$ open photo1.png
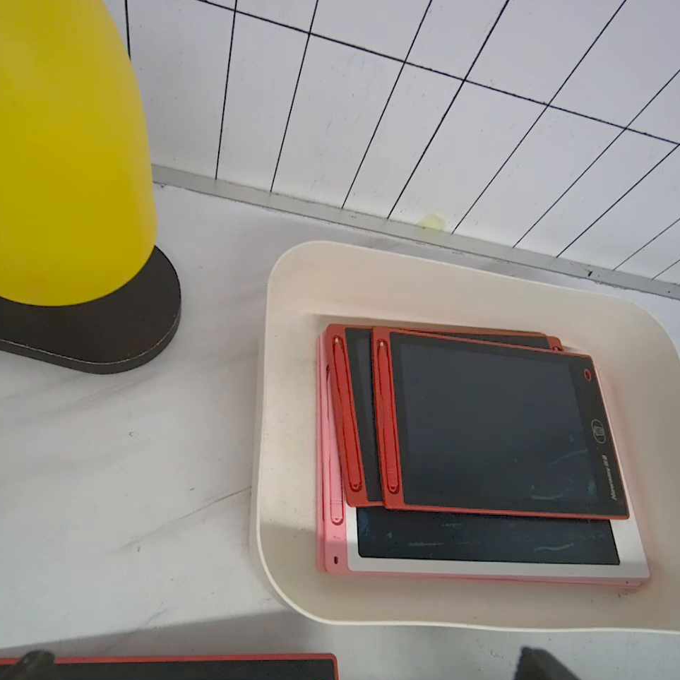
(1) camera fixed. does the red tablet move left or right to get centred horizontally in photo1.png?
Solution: Left
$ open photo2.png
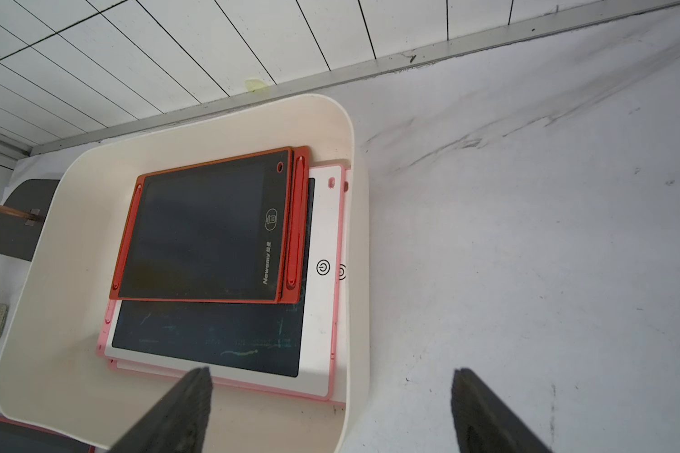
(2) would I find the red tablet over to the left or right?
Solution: Left
